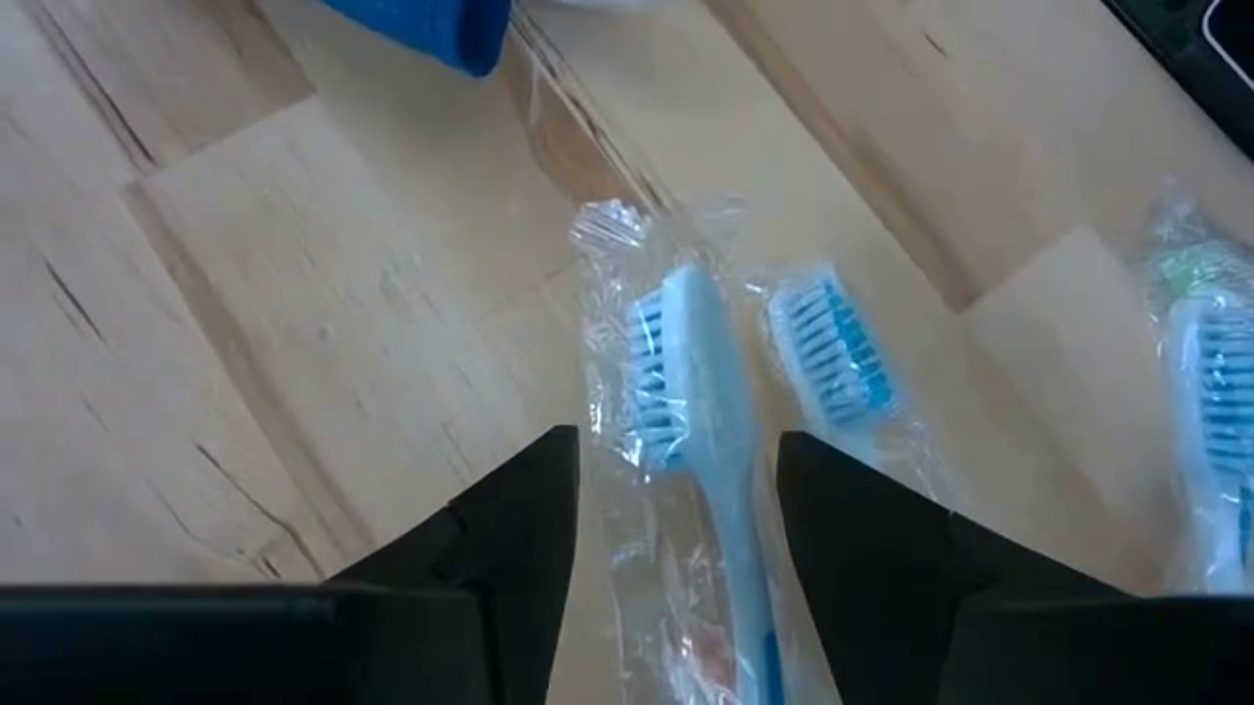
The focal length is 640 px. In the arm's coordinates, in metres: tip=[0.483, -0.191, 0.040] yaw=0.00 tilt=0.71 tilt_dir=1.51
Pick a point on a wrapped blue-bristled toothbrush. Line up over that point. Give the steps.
Wrapped blue-bristled toothbrush: pixel (690, 423)
Where the gripper would land: (680, 481)
Gap right in the image ≈ 0.002 m
Gap up in the image ≈ 0.010 m
Image right, in the arm's axes = (cos(yaw), sin(yaw)) = (cos(0.00), sin(0.00)) = (1.000, 0.000)
Image up, in the arm's axes = (-sin(yaw), cos(yaw)) = (0.000, 1.000)
Move = gap right · image right + gap up · image up = 0.002 · (1.000, 0.000) + 0.010 · (0.000, 1.000) = (0.002, 0.010) m
Target = tip + move = (0.483, -0.191) + (0.002, 0.010) = (0.485, -0.181) m
Length of the move = √(0.002² + 0.010²) = 0.010 m
Lined up already (within 0.02 m)? 0.010 < 0.02, so yes
